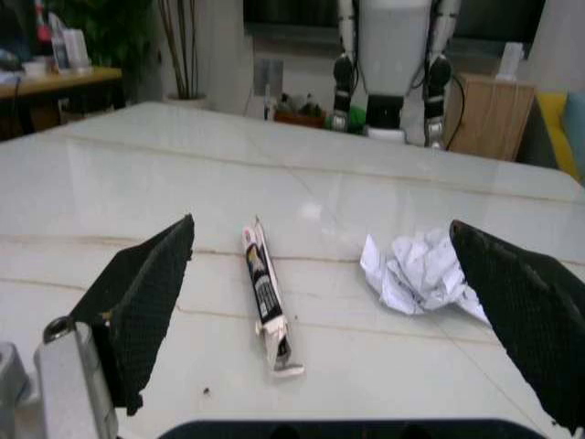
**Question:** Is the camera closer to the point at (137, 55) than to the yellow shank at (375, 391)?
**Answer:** I can't see the yellow shank here.

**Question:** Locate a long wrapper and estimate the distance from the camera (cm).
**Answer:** (267, 306), 30.2 cm

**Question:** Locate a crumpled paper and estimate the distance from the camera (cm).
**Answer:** (422, 271), 34.5 cm

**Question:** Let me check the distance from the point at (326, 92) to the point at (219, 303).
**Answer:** 216.1 cm

